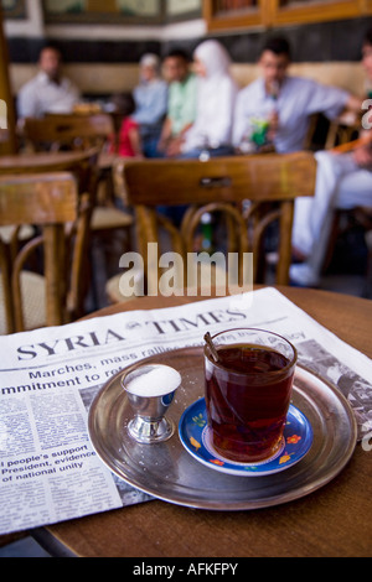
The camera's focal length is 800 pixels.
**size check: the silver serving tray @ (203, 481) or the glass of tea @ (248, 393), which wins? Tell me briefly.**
The bigger one is the silver serving tray.

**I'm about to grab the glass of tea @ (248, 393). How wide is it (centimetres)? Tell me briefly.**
Best guess: 7.9 centimeters.

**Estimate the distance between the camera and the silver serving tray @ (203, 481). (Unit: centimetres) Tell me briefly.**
Roughly 72.7 centimeters.

